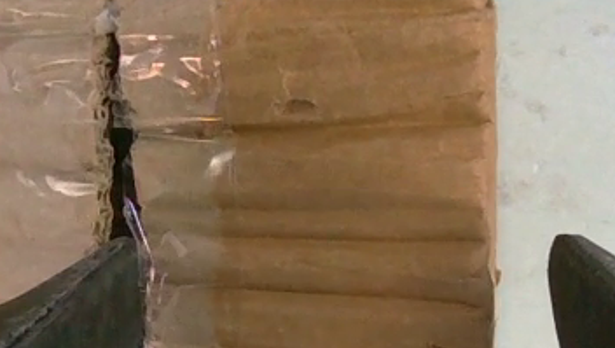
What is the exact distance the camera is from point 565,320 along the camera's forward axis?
136 millimetres

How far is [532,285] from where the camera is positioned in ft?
1.09

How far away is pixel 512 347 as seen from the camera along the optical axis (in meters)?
0.34

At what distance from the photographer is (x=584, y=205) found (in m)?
0.32

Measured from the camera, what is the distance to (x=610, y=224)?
0.32m
